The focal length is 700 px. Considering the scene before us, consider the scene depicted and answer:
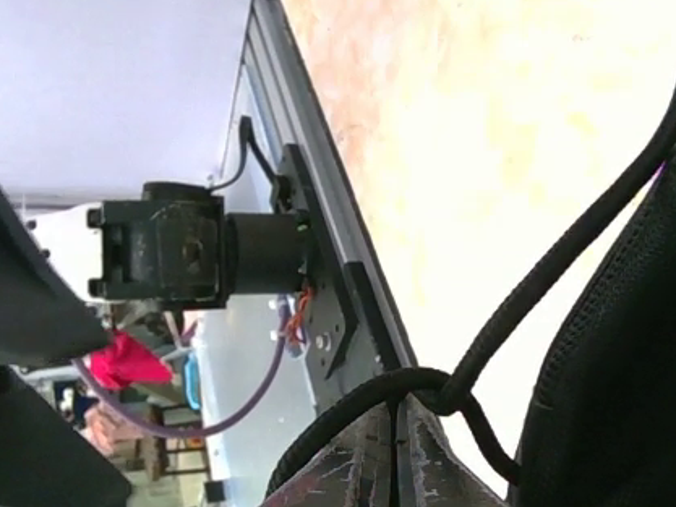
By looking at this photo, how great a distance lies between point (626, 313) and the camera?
0.391ft

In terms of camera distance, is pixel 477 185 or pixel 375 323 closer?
pixel 477 185

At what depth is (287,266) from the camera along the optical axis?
0.54 metres

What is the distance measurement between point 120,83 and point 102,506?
0.69 metres

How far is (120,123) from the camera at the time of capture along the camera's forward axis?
0.81 metres

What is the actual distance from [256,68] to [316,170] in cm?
21.7

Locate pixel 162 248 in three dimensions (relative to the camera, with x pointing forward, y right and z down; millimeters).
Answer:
(483, -115, -2)

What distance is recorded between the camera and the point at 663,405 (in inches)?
4.93

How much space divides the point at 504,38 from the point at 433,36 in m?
0.07

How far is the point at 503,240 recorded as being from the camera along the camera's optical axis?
31.6cm

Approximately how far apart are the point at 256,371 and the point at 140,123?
0.31 meters

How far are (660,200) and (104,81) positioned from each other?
73.4 centimetres

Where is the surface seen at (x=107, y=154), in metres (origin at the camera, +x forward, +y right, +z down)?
(0.828, -0.255, -0.109)

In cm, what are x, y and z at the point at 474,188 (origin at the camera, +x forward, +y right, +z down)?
(34.1, 6.7, -3.1)

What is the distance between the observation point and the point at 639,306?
11.9 centimetres

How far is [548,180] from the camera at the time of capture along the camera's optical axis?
0.28m

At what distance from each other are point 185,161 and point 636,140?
26.92 inches

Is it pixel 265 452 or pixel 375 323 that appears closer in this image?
pixel 375 323

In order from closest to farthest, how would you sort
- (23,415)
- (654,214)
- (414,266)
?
1. (654,214)
2. (23,415)
3. (414,266)

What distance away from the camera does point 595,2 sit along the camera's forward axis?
10.14 inches

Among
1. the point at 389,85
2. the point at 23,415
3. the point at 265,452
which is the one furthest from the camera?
the point at 265,452

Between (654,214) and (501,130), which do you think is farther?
(501,130)

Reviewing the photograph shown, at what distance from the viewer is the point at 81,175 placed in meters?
0.84
